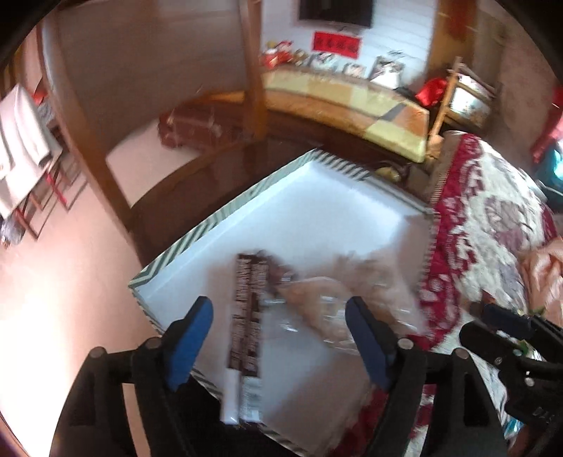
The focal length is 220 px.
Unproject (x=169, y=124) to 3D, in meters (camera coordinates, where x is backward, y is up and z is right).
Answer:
(-1.031, 0.709, -0.655)

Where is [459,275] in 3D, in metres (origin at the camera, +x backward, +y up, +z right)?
(-0.240, -0.050, 0.274)

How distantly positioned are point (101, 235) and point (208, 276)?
3.059ft

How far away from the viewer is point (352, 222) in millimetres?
273

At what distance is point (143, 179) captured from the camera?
1.042 metres

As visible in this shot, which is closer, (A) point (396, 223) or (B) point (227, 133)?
(A) point (396, 223)

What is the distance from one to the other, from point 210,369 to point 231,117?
0.850 meters

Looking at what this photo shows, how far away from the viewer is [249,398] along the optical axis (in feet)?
0.374

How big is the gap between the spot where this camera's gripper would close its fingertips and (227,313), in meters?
0.087

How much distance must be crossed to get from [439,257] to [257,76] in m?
0.444

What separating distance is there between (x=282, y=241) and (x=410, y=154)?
43.2 cm

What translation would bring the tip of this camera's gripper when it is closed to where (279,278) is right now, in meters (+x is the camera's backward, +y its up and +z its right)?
(-0.052, 0.004, 0.001)

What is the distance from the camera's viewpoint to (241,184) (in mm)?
327

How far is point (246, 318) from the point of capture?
15.1 cm

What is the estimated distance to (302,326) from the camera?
188 millimetres

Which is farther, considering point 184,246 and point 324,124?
point 324,124

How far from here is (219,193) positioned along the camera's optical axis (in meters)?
0.312

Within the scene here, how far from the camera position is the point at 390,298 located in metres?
0.154

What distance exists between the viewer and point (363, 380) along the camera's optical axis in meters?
0.154

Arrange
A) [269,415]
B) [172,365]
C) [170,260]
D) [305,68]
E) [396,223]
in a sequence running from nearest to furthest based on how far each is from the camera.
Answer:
[172,365] → [269,415] → [170,260] → [396,223] → [305,68]

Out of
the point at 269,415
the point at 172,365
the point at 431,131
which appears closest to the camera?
the point at 172,365

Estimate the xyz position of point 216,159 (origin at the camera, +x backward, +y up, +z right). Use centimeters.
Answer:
(-36.7, 15.4, -11.4)

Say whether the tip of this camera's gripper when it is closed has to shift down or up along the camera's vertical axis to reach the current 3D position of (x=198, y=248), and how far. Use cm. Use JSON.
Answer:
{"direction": "up", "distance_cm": 2.9}

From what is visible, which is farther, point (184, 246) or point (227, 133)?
point (227, 133)

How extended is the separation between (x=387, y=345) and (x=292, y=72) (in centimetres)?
149.1

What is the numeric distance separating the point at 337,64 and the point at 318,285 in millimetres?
2158

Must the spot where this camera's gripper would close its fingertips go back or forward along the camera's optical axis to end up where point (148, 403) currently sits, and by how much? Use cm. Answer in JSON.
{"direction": "back", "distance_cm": 9.0}
